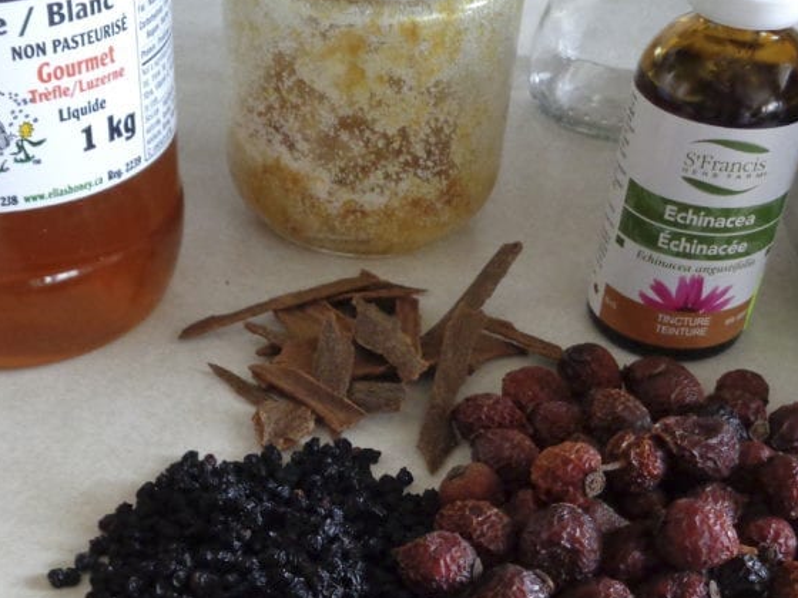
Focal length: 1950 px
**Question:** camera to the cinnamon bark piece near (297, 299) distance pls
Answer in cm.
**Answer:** 45.8 cm.

